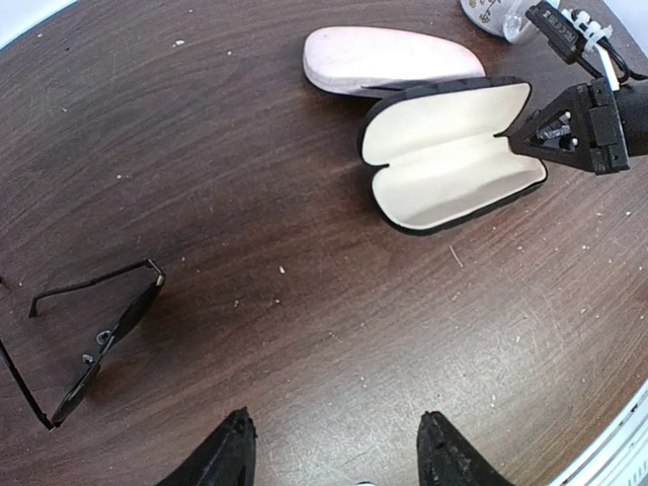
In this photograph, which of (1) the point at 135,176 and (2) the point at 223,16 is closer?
(1) the point at 135,176

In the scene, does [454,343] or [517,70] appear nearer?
[454,343]

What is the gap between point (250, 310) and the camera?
0.745 feet

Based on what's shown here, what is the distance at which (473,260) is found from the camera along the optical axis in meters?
0.252

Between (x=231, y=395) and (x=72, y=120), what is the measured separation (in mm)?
277

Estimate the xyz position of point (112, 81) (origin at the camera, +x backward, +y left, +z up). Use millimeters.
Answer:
(-244, 204, 159)

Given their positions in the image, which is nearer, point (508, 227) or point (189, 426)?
point (189, 426)

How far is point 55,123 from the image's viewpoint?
0.231 m

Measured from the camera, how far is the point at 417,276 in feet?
0.802

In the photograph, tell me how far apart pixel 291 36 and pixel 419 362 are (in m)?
0.299

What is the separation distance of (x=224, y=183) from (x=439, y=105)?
0.162 meters

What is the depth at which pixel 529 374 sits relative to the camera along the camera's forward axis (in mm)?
242

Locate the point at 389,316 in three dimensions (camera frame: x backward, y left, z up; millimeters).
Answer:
(-237, -40, -45)

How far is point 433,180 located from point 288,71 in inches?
6.06

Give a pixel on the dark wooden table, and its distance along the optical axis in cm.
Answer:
(304,304), 23.2 cm

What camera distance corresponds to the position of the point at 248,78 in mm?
258

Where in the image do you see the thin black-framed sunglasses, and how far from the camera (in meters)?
(134,313), 0.201 meters

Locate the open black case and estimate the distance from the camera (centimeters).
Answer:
[450, 157], 24.9 centimeters

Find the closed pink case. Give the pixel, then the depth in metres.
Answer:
[390,58], 0.232 metres

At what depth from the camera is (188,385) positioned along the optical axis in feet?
0.697

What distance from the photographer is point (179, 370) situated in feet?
0.700
